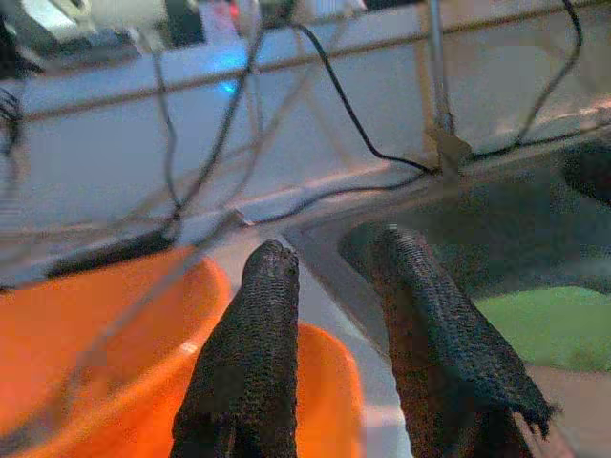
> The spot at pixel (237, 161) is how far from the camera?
514 millimeters, roughly.
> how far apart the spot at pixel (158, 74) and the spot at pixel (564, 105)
They're about 629 millimeters apart.
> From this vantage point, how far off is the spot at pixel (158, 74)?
Maybe 457 millimeters.
